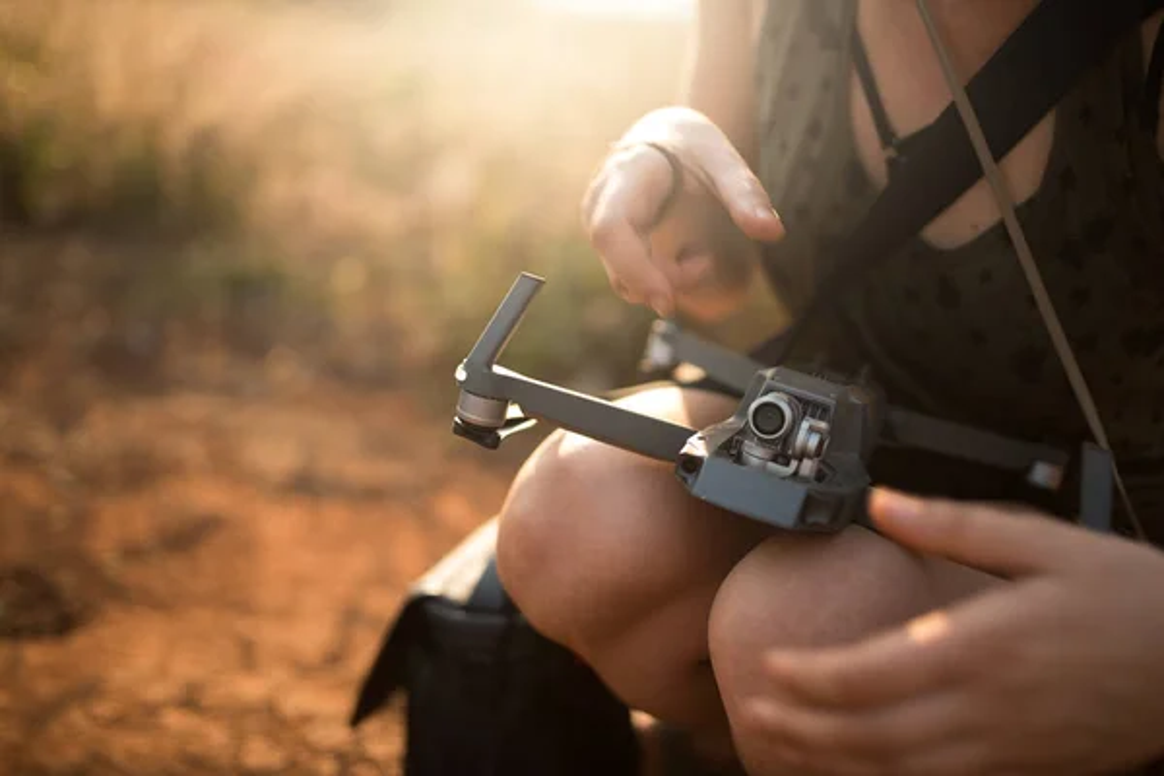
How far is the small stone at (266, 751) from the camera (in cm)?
121.4
